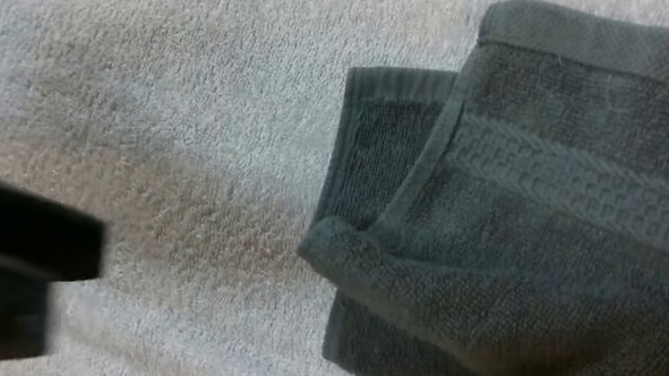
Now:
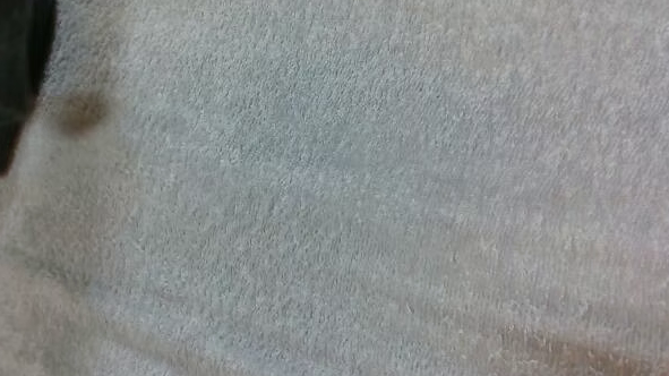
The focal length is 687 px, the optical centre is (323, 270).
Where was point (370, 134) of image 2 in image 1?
[333, 111]
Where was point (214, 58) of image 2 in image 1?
[164, 30]
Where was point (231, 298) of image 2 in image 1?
[191, 289]
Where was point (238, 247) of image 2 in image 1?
[196, 234]
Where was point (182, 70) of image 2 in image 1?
[130, 44]
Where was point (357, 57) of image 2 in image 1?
[317, 27]
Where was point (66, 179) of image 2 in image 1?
[10, 163]
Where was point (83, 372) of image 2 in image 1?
[36, 369]
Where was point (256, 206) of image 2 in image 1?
[214, 190]
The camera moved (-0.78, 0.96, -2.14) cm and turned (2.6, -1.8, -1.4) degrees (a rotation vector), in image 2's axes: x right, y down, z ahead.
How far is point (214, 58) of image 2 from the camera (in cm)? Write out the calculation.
Match in image 1: (164, 30)
Lens distortion: small
Without the rotation = (164, 30) rotated by (-2.6, 1.8, 1.4) degrees = (194, 62)
Disparity in x = 194 - 214 = -20 px
Pixels from centre = 194 - 323 = -129 px
Depth = (focal length * move right - pixels from centre * move ahead) / disparity = (687 * (-0.78) - (-129) * (-2.14)) / (-20) = (-535.86 - 276.06) / (-20) = -811.92 / (-20) = 40.6 cm
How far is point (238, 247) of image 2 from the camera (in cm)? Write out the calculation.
Match in image 1: (196, 234)
Lens distortion: small
Without the rotation = (196, 234) rotated by (-2.6, 1.8, 1.4) degrees = (219, 263)
Disparity in x = 219 - 238 = -19 px
Pixels from centre = 219 - 323 = -104 px
Depth = (focal length * move right - pixels from centre * move ahead) / disparity = (687 * (-0.78) - (-104) * (-2.14)) / (-19) = (-535.86 - 222.56) / (-19) = -758.42 / (-19) = 39.9 cm
